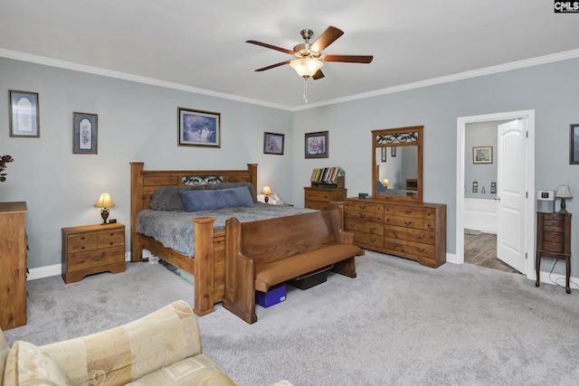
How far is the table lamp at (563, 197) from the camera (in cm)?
350.6
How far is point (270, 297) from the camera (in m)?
3.117
